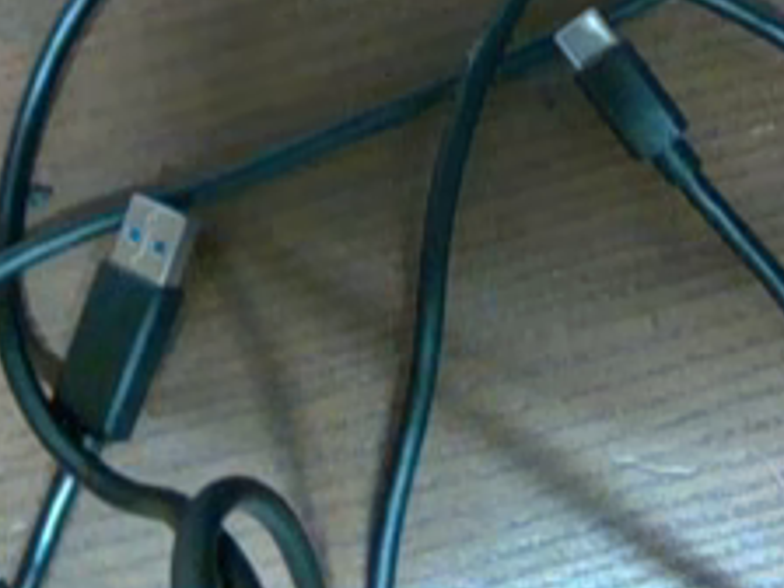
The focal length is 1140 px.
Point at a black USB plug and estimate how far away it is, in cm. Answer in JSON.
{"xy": [127, 320], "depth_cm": 18.2}
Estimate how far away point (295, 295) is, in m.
0.195
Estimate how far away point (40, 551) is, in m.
0.187
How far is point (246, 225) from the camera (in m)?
0.196
